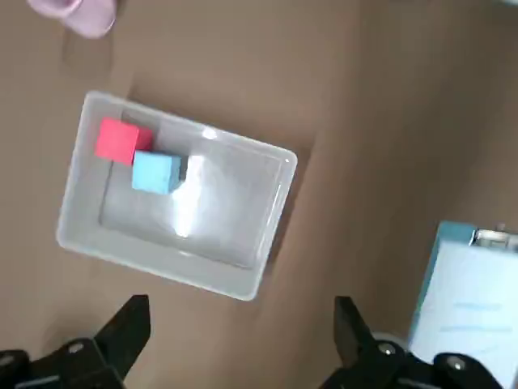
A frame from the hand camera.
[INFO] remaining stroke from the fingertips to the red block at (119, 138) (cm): 35.1
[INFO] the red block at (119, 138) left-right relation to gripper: left
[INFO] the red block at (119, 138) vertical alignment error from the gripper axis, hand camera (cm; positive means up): 10.3
